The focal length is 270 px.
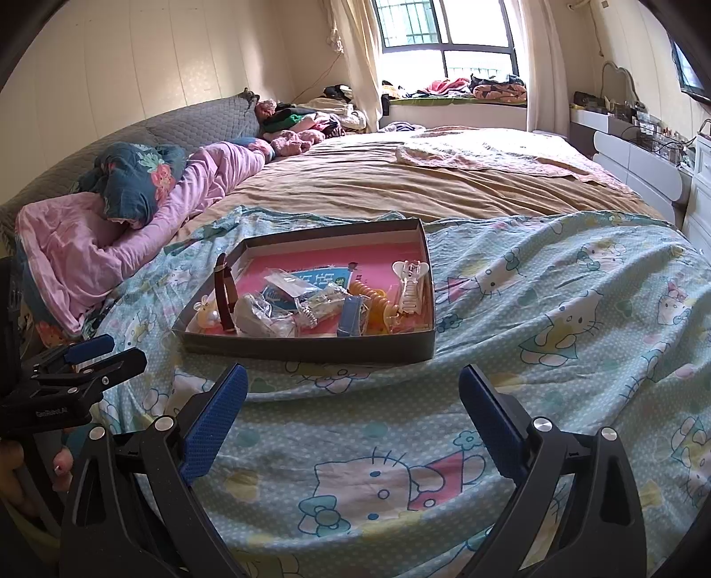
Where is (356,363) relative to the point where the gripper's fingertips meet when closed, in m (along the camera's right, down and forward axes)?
(0.002, 0.029, 0.120)

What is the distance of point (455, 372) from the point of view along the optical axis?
0.708 ft

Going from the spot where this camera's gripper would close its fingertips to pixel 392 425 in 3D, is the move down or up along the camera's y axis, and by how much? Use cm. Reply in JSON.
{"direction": "down", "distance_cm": 6.8}

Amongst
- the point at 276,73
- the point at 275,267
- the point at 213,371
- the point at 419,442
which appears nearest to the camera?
the point at 419,442

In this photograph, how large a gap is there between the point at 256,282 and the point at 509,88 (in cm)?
291.6

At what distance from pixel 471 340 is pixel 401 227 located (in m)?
0.219

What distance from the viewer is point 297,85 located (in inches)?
92.25

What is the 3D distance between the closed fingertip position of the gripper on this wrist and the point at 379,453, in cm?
9.7

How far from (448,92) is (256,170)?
2.314m

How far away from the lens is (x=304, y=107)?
2.000 metres

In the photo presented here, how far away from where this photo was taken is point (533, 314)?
0.807 feet

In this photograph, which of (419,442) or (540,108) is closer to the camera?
(419,442)

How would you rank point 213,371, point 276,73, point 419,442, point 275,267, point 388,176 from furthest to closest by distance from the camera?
point 276,73, point 388,176, point 275,267, point 213,371, point 419,442

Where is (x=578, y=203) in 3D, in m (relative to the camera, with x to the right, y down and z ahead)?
(0.504, -0.199, 0.428)

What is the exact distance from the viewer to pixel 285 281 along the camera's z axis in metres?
0.351

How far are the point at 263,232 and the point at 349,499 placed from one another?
531 millimetres

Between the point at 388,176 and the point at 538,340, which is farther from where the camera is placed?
the point at 388,176

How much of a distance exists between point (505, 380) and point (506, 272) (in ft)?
0.509

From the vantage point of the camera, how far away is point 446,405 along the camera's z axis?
19.7cm

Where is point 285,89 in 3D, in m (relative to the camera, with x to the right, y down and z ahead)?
(-0.733, -2.196, 2.284)

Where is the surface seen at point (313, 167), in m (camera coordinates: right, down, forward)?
(-0.164, -0.516, 1.033)

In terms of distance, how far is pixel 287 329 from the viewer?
27.7cm

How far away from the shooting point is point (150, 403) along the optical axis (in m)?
0.235

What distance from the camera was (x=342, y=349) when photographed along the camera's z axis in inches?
9.44

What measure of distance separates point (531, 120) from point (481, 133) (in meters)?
1.372

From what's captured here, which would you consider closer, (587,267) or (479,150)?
(587,267)

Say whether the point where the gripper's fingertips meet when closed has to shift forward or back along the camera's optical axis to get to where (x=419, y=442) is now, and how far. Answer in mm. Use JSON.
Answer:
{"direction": "forward", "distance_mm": 49}
